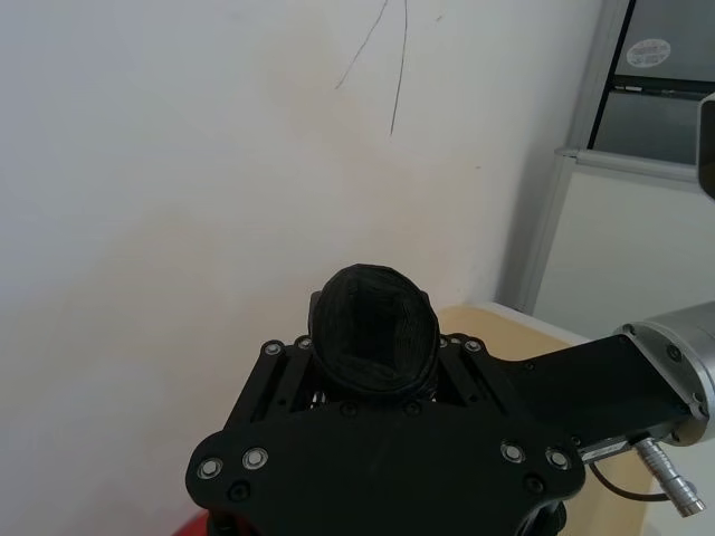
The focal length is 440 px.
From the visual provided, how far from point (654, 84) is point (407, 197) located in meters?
0.78

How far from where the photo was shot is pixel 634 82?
2.953 ft

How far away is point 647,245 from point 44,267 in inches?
34.23

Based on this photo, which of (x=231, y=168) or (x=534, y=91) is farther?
(x=534, y=91)

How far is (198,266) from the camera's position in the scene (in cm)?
25.4

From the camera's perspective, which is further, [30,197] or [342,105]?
[342,105]

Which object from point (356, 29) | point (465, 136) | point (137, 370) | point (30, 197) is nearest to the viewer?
point (30, 197)

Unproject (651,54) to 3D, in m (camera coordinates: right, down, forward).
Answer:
(0.585, -0.437, 0.869)

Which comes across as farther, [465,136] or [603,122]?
[603,122]

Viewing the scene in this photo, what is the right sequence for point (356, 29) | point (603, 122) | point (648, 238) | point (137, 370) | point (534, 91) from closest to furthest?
1. point (137, 370)
2. point (356, 29)
3. point (534, 91)
4. point (648, 238)
5. point (603, 122)

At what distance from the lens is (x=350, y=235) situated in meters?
0.37

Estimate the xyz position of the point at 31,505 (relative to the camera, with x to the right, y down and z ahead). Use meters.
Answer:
(-0.161, 0.114, 0.215)

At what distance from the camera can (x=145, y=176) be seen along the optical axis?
0.21 metres

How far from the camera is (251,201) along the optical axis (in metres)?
0.27

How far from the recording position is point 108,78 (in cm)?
18.7

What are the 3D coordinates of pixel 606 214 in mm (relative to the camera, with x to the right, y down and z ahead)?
(451, -106, 796)

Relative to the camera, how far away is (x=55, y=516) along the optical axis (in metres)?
0.23

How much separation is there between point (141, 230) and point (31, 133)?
0.06 m

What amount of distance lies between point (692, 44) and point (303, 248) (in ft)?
3.12

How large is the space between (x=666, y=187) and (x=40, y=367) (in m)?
0.87

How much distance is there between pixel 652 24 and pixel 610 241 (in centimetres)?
44.7

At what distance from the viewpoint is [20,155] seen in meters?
0.17

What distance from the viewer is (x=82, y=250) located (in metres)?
0.20
